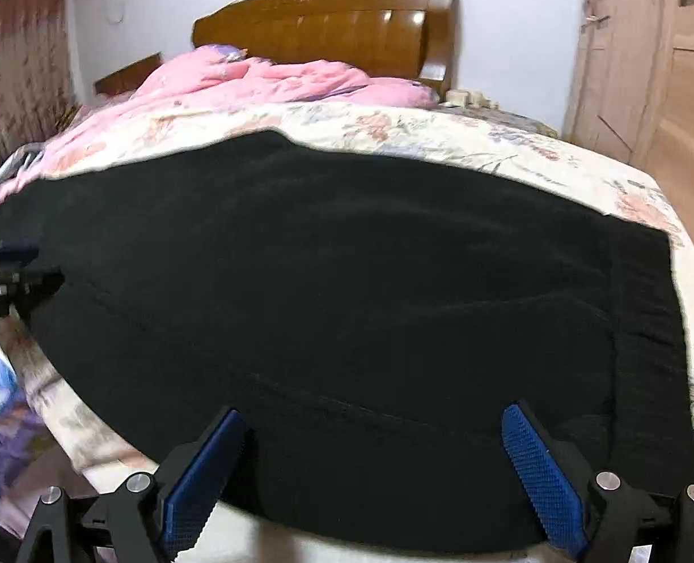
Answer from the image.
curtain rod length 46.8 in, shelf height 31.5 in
Question: Quick sanity check: point (465, 440) more than 6 cm out from the camera?
Answer: Yep.

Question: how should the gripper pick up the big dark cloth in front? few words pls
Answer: Pinch an edge, lift slowly

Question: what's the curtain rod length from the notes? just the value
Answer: 46.8 in

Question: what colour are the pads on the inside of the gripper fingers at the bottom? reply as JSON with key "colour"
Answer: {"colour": "blue"}

Question: Which is farther from the spot the photo was taken from, point (411, 482) or the wooden headboard at pixel (339, 22)?
Answer: The wooden headboard at pixel (339, 22).

Question: Straight-line distance, point (194, 167) to the wooden headboard at pixel (339, 22) (cm)?
Answer: ~173.7 cm.

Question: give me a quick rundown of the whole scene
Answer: A dark piece of fabric, possibly a garment, is spread out across a bed with a floral sheet, with gripper fingers at the bottom and another dark gripper-like part at the left edge. Behind it are a rumpled pink cloth and a glossy wooden headboard against a pale wall. There's a wooden door on the right and a patterned curtain on the far left.

Question: Kindly provide the distance between point (98, 369) and point (566, 239). (in cm)
Answer: ~28.6 cm.

